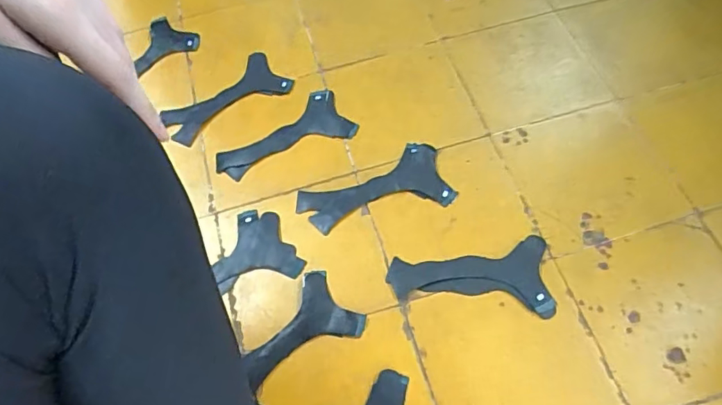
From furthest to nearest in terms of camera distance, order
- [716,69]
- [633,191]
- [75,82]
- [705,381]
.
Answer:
[716,69] → [633,191] → [705,381] → [75,82]

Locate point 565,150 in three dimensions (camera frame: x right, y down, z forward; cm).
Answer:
(27.4, -7.0, 70.6)

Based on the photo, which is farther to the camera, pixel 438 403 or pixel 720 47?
pixel 720 47

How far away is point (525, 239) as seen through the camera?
655mm

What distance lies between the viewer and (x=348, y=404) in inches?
22.85

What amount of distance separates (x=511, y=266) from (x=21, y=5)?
0.549 m

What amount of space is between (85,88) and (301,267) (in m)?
0.454

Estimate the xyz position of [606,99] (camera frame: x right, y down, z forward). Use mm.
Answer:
(344, -144, 738)

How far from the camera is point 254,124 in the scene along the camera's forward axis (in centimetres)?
76.2

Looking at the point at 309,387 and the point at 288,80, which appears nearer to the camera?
the point at 309,387

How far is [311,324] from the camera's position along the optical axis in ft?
2.053

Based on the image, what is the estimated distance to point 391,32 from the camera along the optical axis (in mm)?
800

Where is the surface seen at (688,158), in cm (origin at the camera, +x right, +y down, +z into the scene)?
(42.9, -5.8, 69.0)

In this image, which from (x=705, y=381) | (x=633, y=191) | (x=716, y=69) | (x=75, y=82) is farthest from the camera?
(x=716, y=69)

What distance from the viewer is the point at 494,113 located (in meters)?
0.741

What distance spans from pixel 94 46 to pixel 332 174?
45.9 cm

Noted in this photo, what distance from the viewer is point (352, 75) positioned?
0.784m

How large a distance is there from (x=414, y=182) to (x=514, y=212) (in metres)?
0.133

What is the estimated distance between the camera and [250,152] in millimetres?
748

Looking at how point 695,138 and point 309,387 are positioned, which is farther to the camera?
point 695,138

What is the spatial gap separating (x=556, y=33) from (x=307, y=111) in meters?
0.392

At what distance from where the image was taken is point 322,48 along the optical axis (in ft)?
2.660

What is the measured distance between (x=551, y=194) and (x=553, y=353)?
20.3 cm
